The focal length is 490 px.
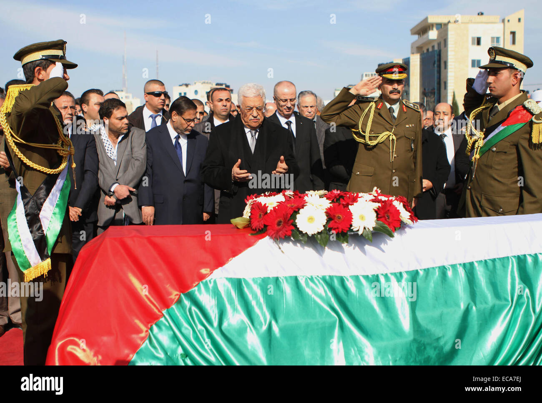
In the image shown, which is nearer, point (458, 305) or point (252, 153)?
point (458, 305)

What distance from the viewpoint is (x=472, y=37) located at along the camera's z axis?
58.2 meters

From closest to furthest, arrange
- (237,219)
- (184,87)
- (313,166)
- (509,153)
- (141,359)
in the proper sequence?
(141,359) → (237,219) → (509,153) → (313,166) → (184,87)

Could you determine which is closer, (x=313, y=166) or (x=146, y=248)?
(x=146, y=248)

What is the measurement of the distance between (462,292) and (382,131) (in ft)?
6.03

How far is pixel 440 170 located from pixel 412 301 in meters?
3.14

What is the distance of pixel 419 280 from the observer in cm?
285

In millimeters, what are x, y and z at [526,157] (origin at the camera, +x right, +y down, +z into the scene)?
(1878, -322, 3635)

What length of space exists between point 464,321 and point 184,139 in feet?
10.3

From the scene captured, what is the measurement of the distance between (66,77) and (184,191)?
1777mm

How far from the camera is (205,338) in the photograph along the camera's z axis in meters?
2.62

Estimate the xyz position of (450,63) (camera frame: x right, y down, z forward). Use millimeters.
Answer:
(21404, -16507, 58938)

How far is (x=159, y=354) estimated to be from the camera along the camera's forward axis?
8.41ft

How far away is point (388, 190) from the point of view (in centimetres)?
434

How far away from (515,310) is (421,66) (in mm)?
69493

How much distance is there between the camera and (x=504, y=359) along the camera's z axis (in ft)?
9.23

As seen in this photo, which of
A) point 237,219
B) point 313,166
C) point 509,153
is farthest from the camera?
point 313,166

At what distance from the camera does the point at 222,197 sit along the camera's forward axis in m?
4.28

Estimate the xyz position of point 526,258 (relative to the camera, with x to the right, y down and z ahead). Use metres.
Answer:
(1.56, 0.35, 3.01)

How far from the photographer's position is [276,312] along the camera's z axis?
2693 millimetres

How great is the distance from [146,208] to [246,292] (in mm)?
2305

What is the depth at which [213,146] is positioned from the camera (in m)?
4.24

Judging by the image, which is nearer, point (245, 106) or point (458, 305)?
point (458, 305)
